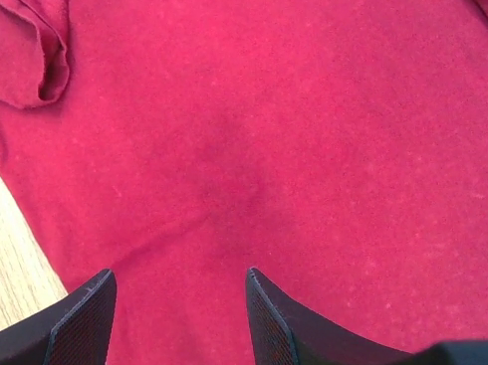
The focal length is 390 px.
### How far forward of the tool tip is the cloth @ column 183, row 137, along the tool axis, in millimetres?
124 millimetres

